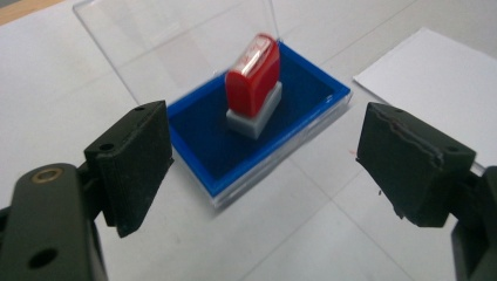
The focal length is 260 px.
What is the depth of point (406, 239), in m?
0.154
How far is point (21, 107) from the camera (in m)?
0.229
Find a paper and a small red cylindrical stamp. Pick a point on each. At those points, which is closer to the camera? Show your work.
Paper: pixel (434, 76), depth ≈ 21.6 cm
Small red cylindrical stamp: pixel (252, 76), depth ≈ 15.5 cm
Depths: 15.5 < 21.6
Closer to the camera: small red cylindrical stamp
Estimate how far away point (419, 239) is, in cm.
15.4
